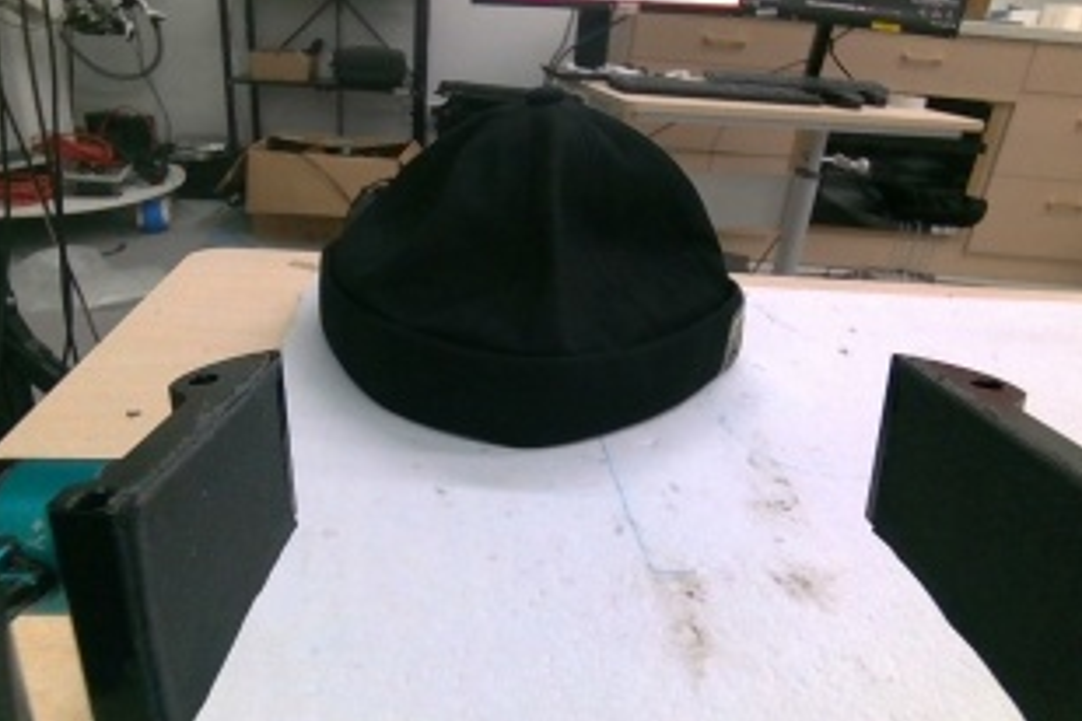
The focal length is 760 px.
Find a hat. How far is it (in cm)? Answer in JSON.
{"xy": [530, 271], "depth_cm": 28.4}
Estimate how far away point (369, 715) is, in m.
0.17
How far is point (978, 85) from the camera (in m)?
2.52
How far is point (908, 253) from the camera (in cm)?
275.1
